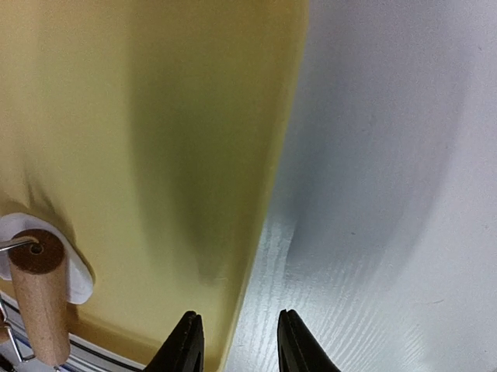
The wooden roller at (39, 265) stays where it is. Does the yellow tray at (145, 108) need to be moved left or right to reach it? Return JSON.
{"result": "left"}

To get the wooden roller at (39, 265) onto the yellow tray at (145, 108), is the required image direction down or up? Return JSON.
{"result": "up"}

